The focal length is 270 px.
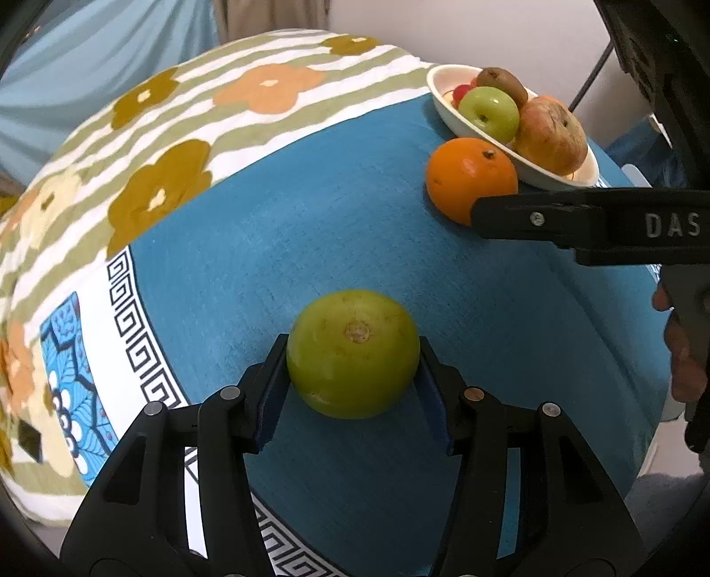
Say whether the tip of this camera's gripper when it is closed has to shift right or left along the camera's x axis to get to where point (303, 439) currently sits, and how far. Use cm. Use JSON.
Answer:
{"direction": "left", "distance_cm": 2.3}

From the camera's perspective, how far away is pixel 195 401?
0.112 m

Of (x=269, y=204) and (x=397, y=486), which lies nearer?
(x=397, y=486)

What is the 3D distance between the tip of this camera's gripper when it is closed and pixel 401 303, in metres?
0.034

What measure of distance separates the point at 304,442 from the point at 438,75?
0.318m

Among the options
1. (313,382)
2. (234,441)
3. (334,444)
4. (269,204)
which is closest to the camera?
(234,441)

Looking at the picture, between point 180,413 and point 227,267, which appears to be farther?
point 227,267

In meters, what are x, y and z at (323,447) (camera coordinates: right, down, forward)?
(-0.014, 0.082, 0.109)

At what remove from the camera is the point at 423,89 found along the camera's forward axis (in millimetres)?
559

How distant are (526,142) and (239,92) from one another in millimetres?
648

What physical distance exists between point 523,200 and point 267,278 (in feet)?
0.427

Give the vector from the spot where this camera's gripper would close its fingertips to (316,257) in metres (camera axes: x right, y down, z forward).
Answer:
(-0.020, -0.043, 0.022)

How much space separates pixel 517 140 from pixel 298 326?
0.222m

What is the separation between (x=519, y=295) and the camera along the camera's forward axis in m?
0.148

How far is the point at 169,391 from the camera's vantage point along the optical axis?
11.1cm

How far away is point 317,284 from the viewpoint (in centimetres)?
14.5

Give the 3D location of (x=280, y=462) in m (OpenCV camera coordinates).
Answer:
(-0.035, 0.091, 0.103)

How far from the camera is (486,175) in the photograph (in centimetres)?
13.0

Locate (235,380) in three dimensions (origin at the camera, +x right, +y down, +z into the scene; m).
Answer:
(-0.058, 0.054, 0.119)

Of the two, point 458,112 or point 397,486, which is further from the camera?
point 458,112

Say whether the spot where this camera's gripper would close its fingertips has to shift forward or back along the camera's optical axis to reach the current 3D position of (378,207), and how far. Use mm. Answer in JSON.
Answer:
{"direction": "forward", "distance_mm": 40}

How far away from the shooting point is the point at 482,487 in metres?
0.041

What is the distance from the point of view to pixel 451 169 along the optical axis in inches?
5.40

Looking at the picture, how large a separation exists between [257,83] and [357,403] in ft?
2.460

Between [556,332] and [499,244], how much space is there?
0.235 ft

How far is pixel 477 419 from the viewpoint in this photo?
0.062m

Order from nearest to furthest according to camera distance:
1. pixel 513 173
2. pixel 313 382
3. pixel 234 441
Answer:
pixel 234 441
pixel 313 382
pixel 513 173
